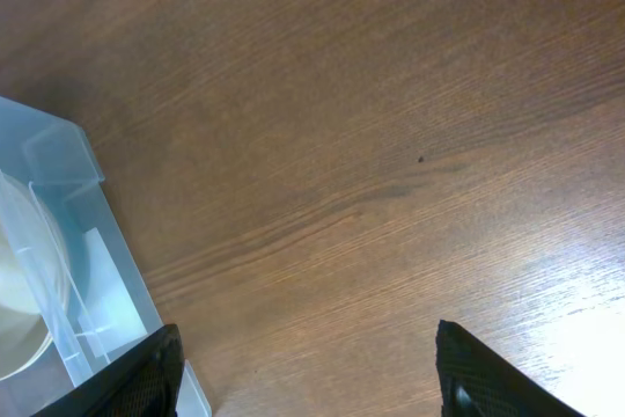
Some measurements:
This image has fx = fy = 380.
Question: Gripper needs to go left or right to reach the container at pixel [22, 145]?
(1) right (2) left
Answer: 2

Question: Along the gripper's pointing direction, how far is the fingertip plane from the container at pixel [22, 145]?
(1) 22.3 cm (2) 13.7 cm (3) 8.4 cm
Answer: 1

